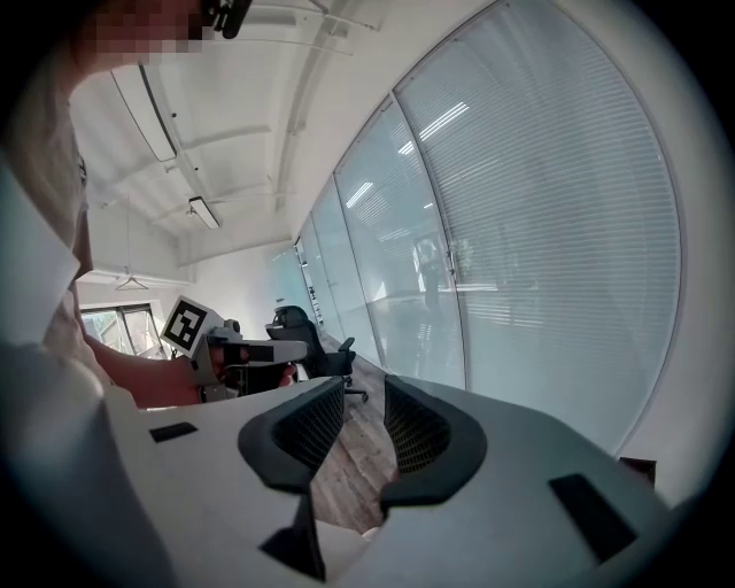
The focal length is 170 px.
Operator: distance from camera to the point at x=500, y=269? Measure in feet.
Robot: roughly 2.4 ft
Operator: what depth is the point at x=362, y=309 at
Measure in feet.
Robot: roughly 7.1 ft
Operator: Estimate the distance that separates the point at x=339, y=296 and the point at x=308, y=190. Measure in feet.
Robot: roughly 6.2 ft
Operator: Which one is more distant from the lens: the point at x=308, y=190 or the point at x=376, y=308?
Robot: the point at x=308, y=190
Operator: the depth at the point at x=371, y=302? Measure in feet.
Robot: roughly 6.3 ft
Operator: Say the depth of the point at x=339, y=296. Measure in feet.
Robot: roughly 8.9 ft
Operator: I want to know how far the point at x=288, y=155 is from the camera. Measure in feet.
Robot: roughly 8.4 ft
